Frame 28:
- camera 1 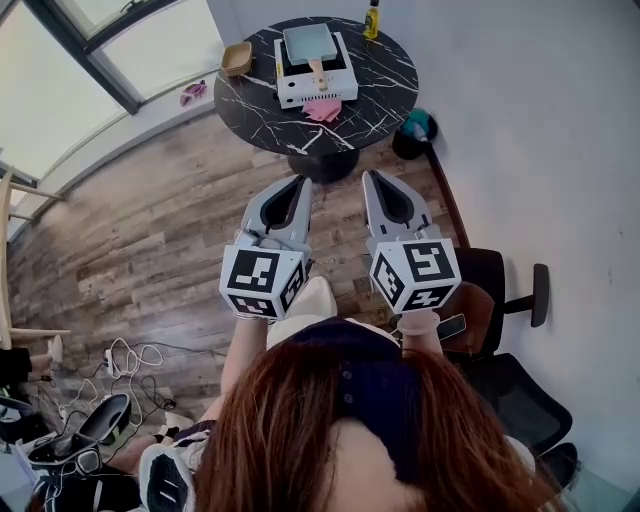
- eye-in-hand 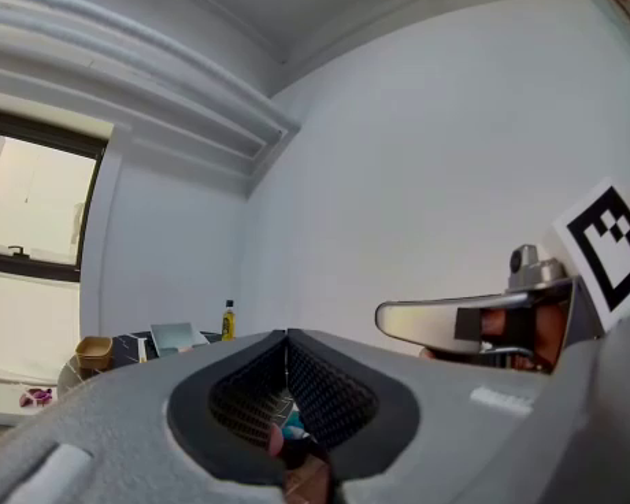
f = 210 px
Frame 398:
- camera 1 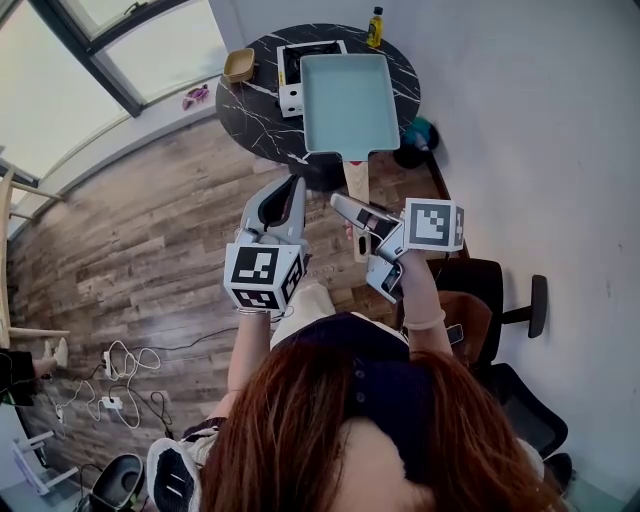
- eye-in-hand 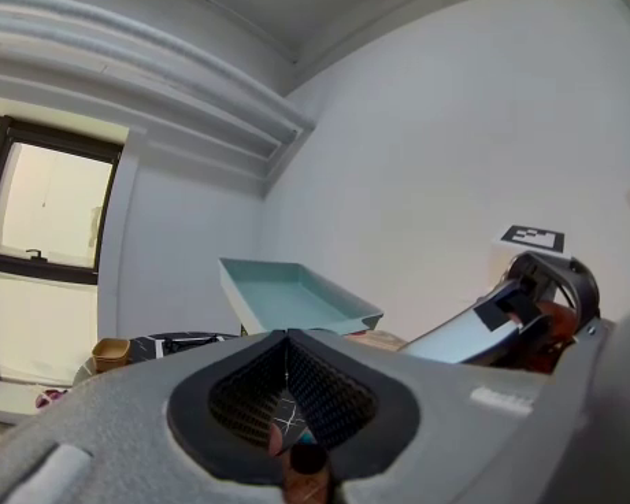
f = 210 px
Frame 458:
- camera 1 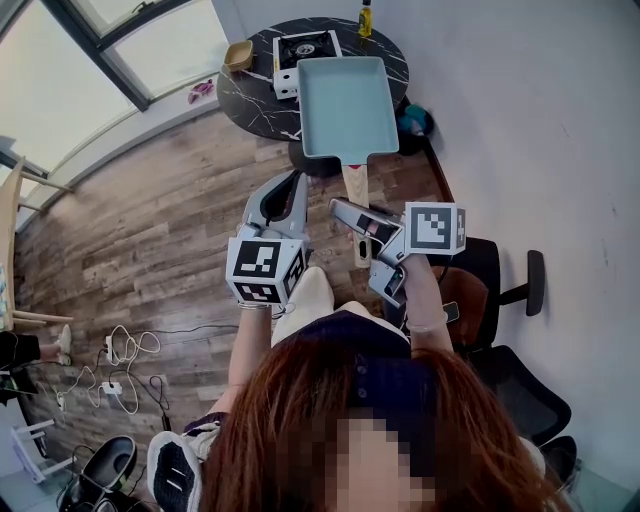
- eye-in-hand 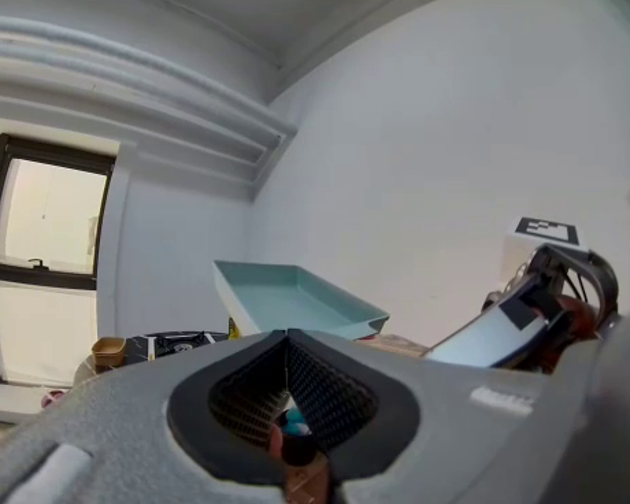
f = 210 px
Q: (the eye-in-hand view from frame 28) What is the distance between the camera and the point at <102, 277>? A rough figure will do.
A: 0.8 m
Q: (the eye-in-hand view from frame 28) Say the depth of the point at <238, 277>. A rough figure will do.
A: 1.5 m
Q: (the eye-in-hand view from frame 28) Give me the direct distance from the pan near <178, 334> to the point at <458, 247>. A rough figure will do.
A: 1.1 m
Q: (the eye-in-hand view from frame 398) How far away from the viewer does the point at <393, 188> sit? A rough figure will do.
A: 0.9 m
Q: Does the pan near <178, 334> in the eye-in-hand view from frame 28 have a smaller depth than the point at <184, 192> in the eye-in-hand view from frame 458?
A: yes
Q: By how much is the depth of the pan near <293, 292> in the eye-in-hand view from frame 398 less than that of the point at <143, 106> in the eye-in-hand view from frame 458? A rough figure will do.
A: 0.5 m
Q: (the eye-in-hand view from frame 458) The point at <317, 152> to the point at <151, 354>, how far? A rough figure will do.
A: 1.3 m
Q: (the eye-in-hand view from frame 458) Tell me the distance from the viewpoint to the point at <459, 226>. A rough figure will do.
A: 0.7 m
